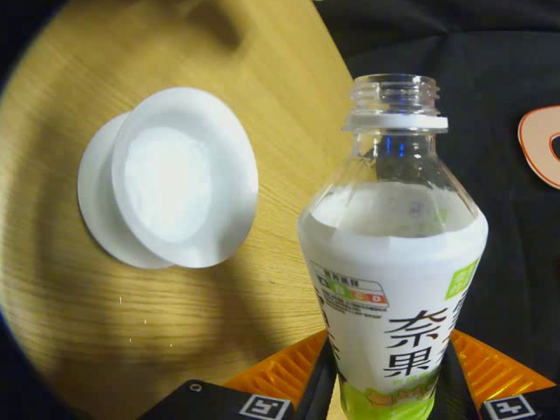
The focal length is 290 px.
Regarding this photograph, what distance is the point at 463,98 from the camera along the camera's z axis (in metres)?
0.482

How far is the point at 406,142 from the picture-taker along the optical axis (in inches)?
2.75

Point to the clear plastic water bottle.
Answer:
[393,238]

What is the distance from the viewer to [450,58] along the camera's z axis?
0.499 metres

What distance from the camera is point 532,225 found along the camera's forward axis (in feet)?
1.182

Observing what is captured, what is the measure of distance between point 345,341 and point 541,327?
1.644ft

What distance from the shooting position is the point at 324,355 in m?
0.115

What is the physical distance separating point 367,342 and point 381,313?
0.019 metres

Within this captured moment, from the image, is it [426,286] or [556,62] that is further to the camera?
[556,62]

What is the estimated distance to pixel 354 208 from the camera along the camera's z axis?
69 mm

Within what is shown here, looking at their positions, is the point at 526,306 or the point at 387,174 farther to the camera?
the point at 526,306

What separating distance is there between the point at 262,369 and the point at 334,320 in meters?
0.050

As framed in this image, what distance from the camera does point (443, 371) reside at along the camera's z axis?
0.088 m

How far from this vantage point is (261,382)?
0.094m

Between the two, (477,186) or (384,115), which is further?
(477,186)

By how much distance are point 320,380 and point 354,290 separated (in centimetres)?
6.1

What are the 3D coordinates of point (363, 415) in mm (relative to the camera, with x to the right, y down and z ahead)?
(30, 122, 106)

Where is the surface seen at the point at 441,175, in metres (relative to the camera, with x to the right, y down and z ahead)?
(0.046, -0.012, 0.069)
